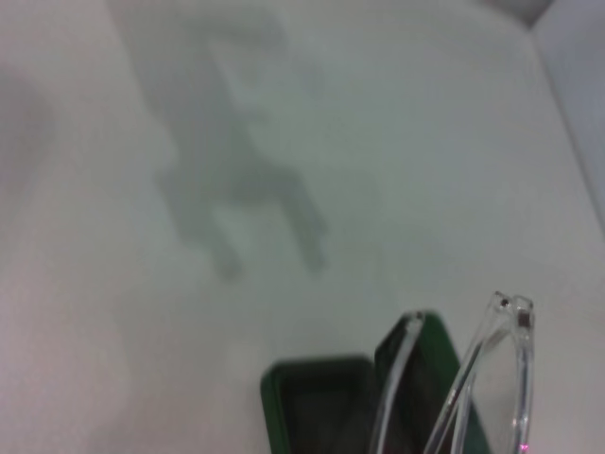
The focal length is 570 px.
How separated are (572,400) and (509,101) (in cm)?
32.4

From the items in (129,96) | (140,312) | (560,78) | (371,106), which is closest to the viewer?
(140,312)

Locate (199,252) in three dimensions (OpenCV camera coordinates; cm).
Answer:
(-6.1, 1.3, 32.1)

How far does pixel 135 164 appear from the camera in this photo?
334 millimetres

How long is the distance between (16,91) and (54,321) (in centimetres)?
14.2

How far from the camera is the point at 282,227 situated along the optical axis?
36.0 cm

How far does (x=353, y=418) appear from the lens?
299 mm

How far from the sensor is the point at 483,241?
44.9cm

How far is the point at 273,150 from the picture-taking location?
0.40m

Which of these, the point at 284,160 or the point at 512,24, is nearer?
the point at 284,160

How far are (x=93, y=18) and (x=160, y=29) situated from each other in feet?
0.15

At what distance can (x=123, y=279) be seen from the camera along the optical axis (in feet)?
0.95

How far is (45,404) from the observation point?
0.800 ft

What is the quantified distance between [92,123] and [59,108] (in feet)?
0.06

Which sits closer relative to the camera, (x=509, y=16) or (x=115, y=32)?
(x=115, y=32)

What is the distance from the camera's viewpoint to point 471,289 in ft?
1.35

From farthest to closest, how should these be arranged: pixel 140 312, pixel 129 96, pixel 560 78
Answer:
pixel 560 78 → pixel 129 96 → pixel 140 312

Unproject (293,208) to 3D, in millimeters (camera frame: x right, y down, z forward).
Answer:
(-10, -13, 374)

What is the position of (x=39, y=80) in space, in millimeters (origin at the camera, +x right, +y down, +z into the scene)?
(-157, -86, 336)

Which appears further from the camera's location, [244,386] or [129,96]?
[129,96]

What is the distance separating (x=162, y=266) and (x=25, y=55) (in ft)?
0.52

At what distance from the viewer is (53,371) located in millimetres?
252

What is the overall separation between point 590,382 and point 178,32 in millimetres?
394
